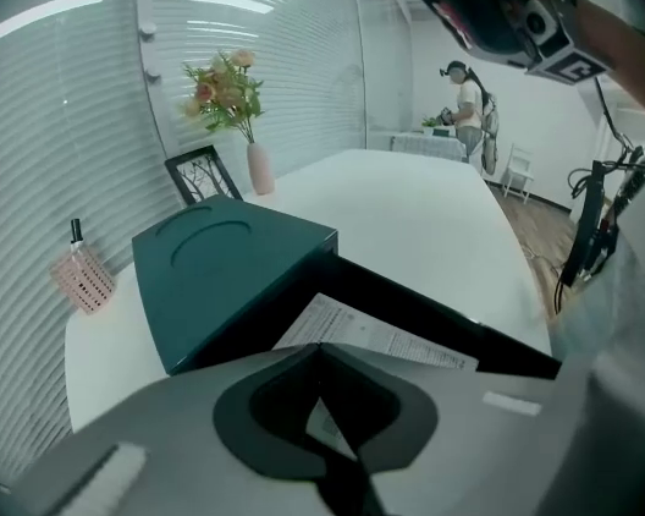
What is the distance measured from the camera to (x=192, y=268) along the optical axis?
0.139 meters

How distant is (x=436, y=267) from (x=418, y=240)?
5.8cm

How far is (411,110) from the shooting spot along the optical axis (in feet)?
6.266

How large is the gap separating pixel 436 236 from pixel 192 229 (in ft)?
1.119

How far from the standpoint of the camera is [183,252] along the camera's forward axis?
15.8 centimetres

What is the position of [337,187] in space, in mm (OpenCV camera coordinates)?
(39, -177, 442)

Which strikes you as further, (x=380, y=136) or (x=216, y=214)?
(x=380, y=136)

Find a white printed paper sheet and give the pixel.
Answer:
[371,334]

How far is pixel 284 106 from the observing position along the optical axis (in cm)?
47.6

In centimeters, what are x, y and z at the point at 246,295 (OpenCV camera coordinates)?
(-5.1, 2.5, 11.6)

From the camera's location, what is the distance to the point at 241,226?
0.183 m

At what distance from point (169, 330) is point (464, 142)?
2096mm

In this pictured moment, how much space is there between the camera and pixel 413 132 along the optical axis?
4.951 feet

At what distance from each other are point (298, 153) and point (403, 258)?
1.853 ft

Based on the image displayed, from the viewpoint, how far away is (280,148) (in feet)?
1.740

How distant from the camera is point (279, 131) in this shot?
19.74 inches

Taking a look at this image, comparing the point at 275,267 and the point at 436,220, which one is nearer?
the point at 275,267

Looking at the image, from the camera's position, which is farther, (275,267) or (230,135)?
(230,135)
